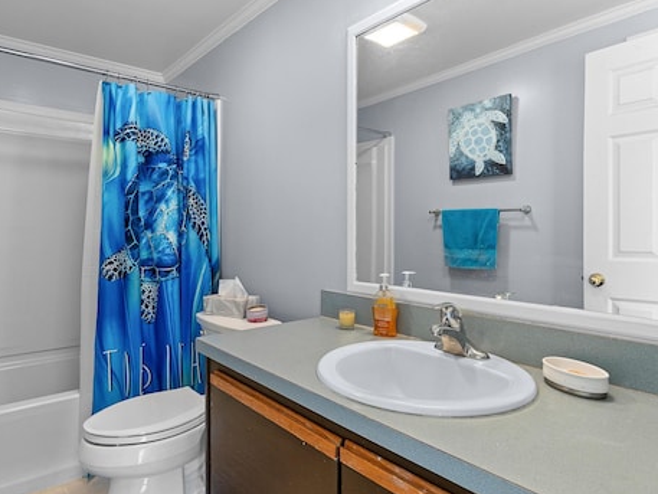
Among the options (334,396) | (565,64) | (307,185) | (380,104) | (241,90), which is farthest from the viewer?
(241,90)

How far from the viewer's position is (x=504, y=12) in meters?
1.21

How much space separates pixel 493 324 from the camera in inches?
46.6

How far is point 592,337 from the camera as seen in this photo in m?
1.02

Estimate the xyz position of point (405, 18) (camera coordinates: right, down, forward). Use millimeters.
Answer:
(253, -777, 1405)

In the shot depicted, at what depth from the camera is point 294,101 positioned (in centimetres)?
182

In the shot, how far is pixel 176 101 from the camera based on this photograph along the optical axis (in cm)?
207

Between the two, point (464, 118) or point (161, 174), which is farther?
point (161, 174)

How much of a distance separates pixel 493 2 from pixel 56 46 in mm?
2531

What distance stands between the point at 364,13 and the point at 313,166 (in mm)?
604

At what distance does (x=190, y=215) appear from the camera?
6.95ft

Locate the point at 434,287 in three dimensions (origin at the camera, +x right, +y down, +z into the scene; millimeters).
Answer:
(327, 125, 1370)

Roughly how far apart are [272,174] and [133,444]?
1.24 m

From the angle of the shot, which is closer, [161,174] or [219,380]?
[219,380]

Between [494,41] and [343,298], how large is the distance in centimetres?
97

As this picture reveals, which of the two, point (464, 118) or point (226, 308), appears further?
point (226, 308)

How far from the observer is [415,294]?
1.40 m

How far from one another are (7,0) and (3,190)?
1.03 meters

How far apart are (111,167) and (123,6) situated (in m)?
0.88

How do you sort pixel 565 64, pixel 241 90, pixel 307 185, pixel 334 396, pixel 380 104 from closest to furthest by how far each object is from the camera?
pixel 334 396 < pixel 565 64 < pixel 380 104 < pixel 307 185 < pixel 241 90

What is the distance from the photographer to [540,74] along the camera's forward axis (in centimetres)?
114

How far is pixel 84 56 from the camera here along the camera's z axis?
2.55 m

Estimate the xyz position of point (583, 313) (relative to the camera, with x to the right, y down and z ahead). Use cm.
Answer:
(60, 16, 107)
